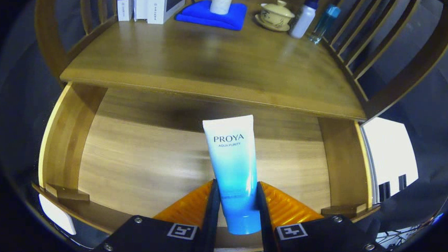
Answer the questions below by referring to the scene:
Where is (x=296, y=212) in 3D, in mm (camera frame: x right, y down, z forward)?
(43, 63, 86)

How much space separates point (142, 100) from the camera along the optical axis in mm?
305

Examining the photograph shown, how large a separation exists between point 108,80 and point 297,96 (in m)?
0.260

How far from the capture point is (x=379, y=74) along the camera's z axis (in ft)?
0.685

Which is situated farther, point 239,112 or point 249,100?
point 239,112

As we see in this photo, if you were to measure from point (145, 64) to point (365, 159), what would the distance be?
38.9 centimetres

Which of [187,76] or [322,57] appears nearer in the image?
[187,76]

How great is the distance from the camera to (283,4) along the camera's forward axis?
0.860ft

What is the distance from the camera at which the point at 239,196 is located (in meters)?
0.128

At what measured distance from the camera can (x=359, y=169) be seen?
8.63 inches

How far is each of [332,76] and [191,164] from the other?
1.062 feet

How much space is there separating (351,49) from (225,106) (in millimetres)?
324

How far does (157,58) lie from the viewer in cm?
20.8

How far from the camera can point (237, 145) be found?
5.01 inches

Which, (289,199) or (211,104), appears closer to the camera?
(289,199)

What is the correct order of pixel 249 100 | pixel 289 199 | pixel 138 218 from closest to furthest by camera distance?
pixel 138 218, pixel 289 199, pixel 249 100

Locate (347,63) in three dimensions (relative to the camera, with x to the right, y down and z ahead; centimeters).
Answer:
(27.4, -15.5, 27.6)

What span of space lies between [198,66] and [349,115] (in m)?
0.255

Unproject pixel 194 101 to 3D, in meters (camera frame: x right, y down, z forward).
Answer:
(-0.056, -0.053, 0.318)

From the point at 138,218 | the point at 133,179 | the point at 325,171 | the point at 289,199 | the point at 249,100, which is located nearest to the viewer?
the point at 138,218

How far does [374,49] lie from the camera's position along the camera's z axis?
196 mm

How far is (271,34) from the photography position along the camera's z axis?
0.307 metres

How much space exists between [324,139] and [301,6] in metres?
0.355
